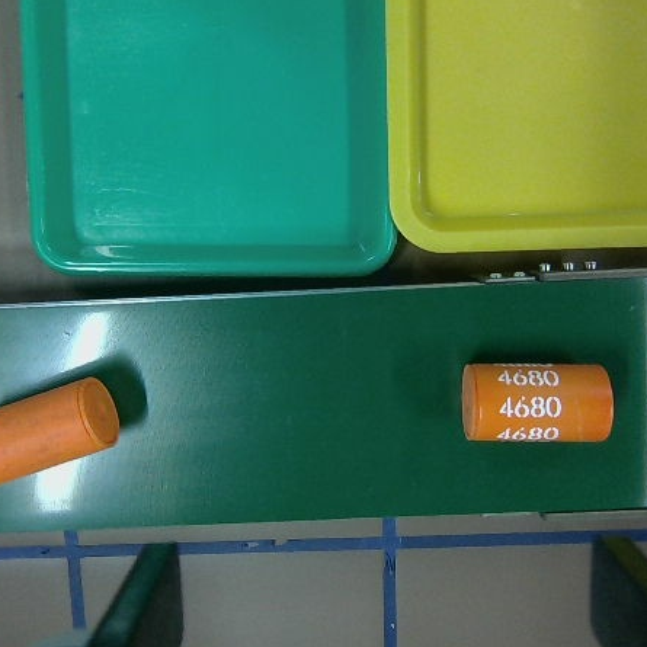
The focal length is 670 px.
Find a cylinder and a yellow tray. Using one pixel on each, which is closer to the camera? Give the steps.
Cylinder: pixel (64, 423), depth ≈ 41.1 cm
Yellow tray: pixel (582, 103), depth ≈ 47.4 cm
Depths: 41.1 < 47.4
Closer: cylinder
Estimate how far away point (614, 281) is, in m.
0.42
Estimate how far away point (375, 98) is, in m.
0.46
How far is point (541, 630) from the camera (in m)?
0.52
